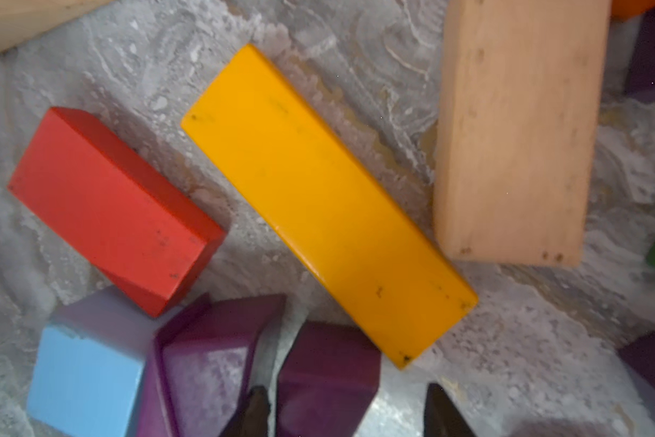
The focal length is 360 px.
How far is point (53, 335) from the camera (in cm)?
9.7
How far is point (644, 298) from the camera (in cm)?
10.5
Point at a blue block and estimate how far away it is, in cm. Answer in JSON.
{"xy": [99, 333], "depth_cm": 9.8}
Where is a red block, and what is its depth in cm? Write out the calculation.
Location: (84, 181)
Edges: (33, 137), (194, 279)
Span in the image = sqrt((194 - 33)**2 + (279 - 137)**2) = 215 px
Physical span ~ 6.2 cm
Depth = focal length * physical span / span in the image = 360 * 6.2 / 215 = 10.4 cm
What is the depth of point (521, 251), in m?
0.079
